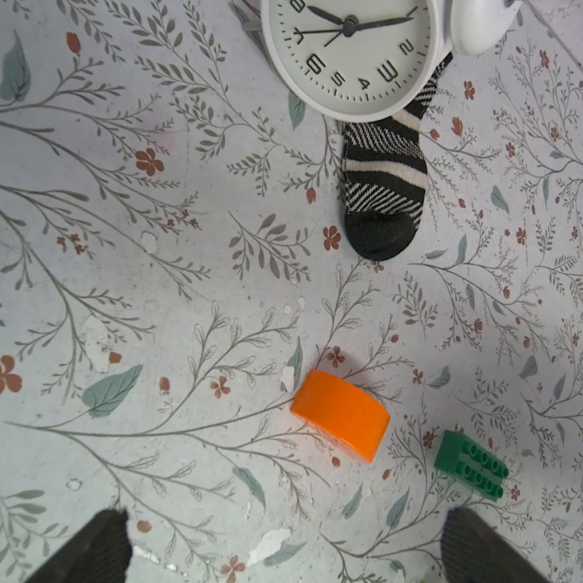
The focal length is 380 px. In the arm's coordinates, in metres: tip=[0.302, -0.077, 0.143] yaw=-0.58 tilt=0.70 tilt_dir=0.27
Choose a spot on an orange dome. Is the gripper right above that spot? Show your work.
Orange dome: pixel (341, 414)
Where the gripper would land: (174, 418)
Gap right in the image ≈ 0.091 m
Gap up in the image ≈ -0.002 m
Image right, in the arm's axes = (cos(yaw), sin(yaw)) = (cos(-0.58), sin(-0.58)) = (0.836, -0.548)
Image up, in the arm's axes = (-sin(yaw), cos(yaw)) = (0.548, 0.836)
Move = gap right × image right + gap up × image up = 0.091 × (0.836, -0.548) + (-0.002) × (0.548, 0.836) = (0.075, -0.052) m
Goal = tip + move = (0.302, -0.077) + (0.075, -0.052) = (0.377, -0.129) m
Length of the move = √(0.075² + (-0.052)²) = 0.091 m
Lined up (within 0.02 m)? 0.091 ≥ 0.02, so no
